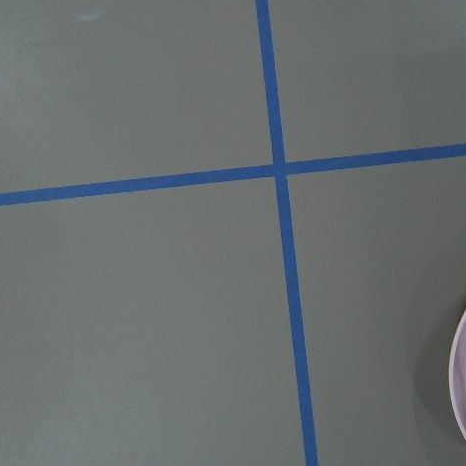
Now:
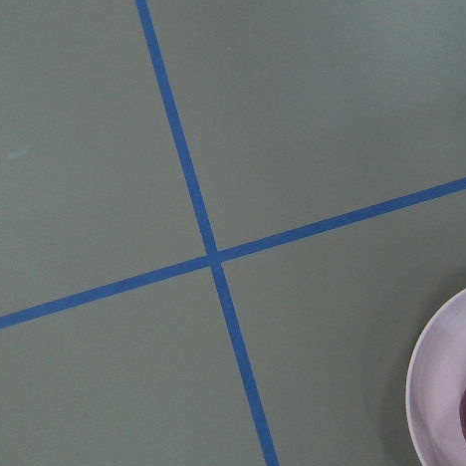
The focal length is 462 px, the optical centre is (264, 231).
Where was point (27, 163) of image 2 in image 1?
[99, 30]
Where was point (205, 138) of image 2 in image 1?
[293, 37]
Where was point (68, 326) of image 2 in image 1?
[120, 210]
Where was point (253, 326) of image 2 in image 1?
[308, 246]
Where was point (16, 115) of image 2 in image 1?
out of view
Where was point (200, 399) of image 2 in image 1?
[242, 308]
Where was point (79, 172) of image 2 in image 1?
[152, 50]
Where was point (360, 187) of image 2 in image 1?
[450, 123]
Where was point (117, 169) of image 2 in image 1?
[194, 54]
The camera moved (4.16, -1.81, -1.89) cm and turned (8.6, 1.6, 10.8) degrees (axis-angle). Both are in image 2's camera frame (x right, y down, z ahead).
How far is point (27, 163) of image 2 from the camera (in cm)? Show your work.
Match in image 1: (99, 30)
Lens distortion: small
Without the rotation = (99, 30) rotated by (-8.6, -1.6, -10.8) degrees = (65, 140)
Disparity in x = 65 − 27 = 38 px
Pixels from centre = 65 − 264 = -199 px
Depth = (focal length × move right − pixels from centre × move ahead) ÷ disparity = (462 × 4.16 − (-199) × (-1.89)) ÷ 38 = (1921.92 − 376.11) ÷ 38 = 1545.81 ÷ 38 = 40.7 cm
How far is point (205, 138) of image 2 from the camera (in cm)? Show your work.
Match in image 1: (293, 37)
Lens distortion: small
Without the rotation = (293, 37) rotated by (-8.6, -1.6, -10.8) degrees = (250, 113)
Disparity in x = 250 − 205 = 45 px
Pixels from centre = 250 − 264 = -14 px
Depth = (focal length × move right − pixels from centre × move ahead) ÷ disparity = (462 × 4.16 − (-14) × (-1.89)) ÷ 45 = (1921.92 − 26.46) ÷ 45 = 1895.46 ÷ 45 = 42.1 cm
